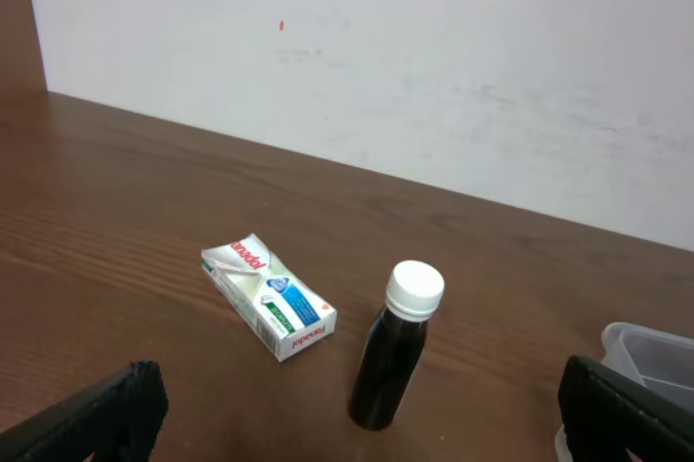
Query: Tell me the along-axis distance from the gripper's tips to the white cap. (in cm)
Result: approx. 11.8cm
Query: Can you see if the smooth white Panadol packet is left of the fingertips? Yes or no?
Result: yes
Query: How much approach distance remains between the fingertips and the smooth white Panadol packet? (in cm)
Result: approx. 16.8cm
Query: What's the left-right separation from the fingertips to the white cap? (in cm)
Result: right: 3.5cm
